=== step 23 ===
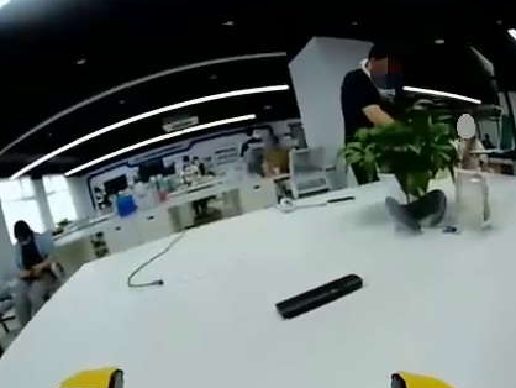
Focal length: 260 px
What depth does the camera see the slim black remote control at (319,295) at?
Looks like 1.3 ft.
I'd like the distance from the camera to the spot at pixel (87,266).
Close to 3.2 ft.
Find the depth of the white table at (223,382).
0.8 ft or so.
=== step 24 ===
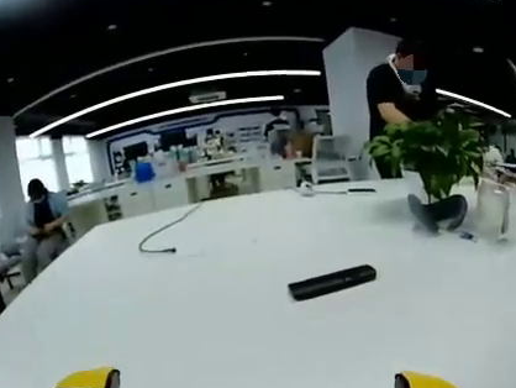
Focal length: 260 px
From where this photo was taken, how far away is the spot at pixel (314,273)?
The camera is 1.4 ft from the spot at pixel (314,273).
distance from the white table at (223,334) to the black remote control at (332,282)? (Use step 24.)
They're about 0.6 ft apart.
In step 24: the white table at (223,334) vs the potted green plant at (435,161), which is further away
The potted green plant, it's more distant.
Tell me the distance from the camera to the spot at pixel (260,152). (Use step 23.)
About 11.5 ft from the camera.
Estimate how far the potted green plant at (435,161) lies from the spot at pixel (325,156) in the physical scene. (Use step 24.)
The distance is about 8.2 ft.
